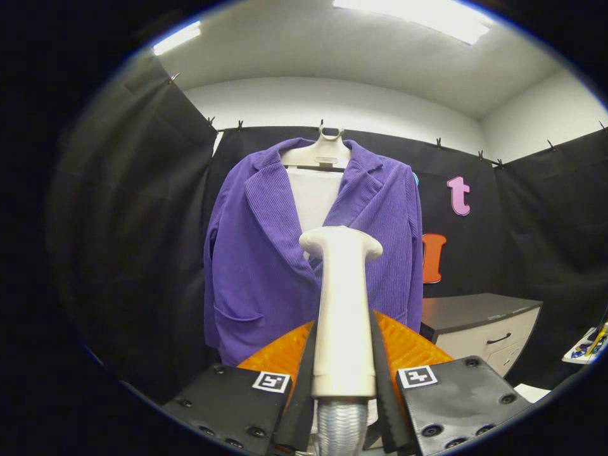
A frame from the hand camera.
| distant one of the cabinet at pixel <483, 326>, the steamer at pixel <342, 304> | the cabinet |
| the jacket at pixel <265, 253> → pixel <215, 110> length | 239.4 cm |
| depth at the jacket at pixel <265, 253> | 35.7 cm |
| pixel <395, 85> to pixel <246, 318> depth separation | 152.8 cm |
